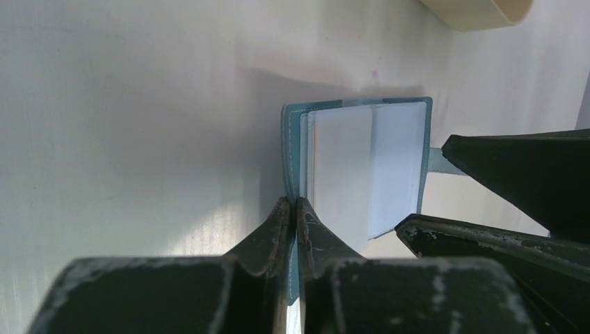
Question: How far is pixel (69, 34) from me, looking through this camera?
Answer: Depth: 0.103 metres.

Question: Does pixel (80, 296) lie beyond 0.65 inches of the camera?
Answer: Yes

